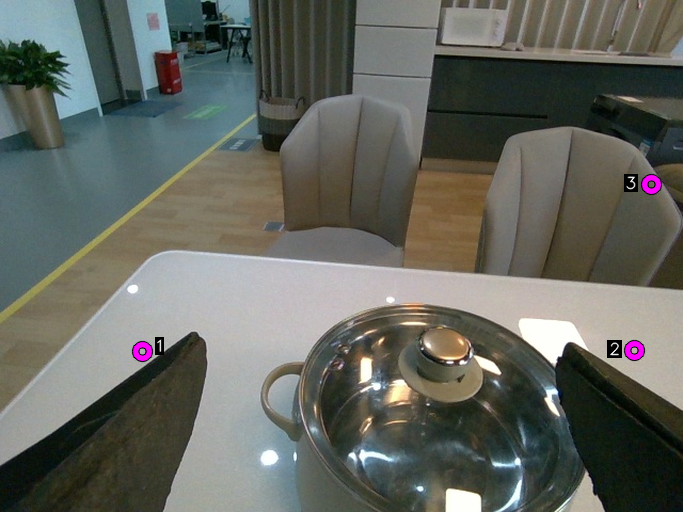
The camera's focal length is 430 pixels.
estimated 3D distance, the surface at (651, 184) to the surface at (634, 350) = 60 cm
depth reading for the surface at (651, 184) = 103 cm
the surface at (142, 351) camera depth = 61 cm
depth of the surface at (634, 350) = 64 cm
